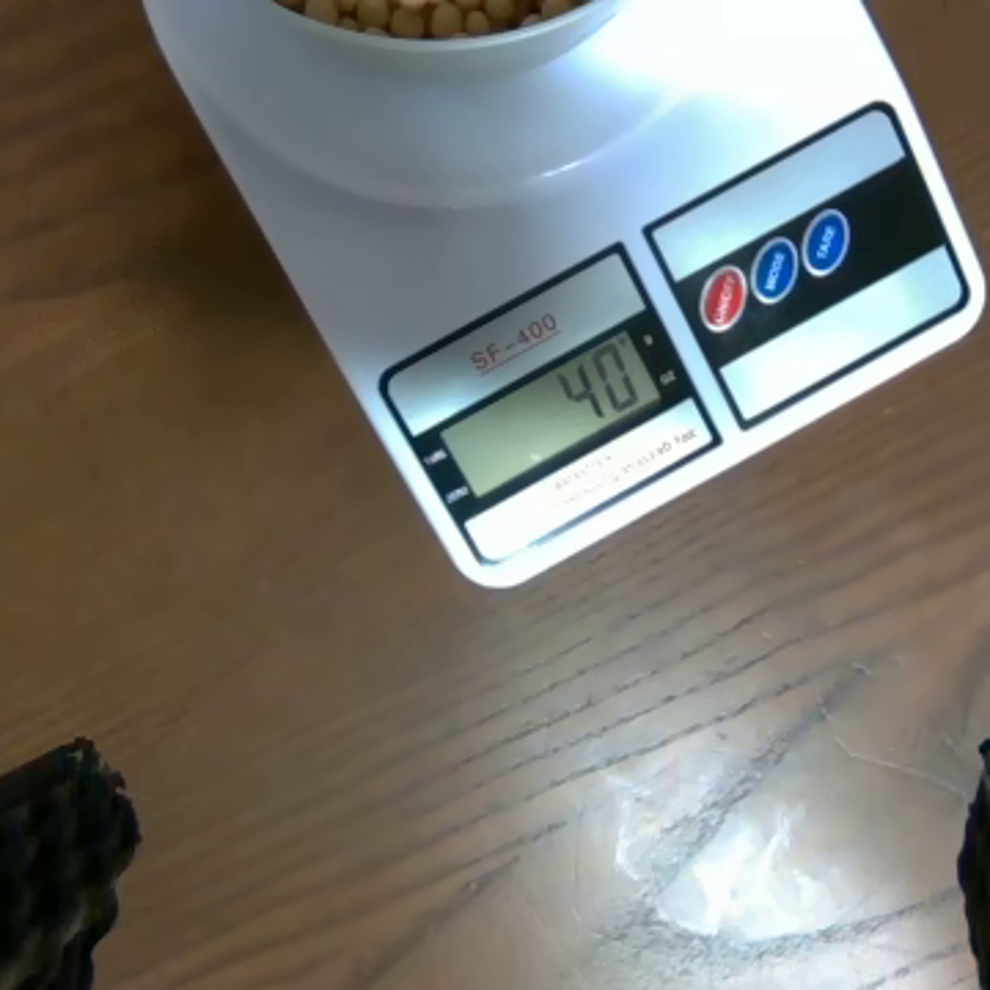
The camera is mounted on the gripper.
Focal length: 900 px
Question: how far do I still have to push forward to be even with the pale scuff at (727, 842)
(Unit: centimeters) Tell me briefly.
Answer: 10.9 centimeters.

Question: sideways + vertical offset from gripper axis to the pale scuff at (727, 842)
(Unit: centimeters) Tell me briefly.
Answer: You'd move 4.8 centimeters right and 12.2 centimeters down.

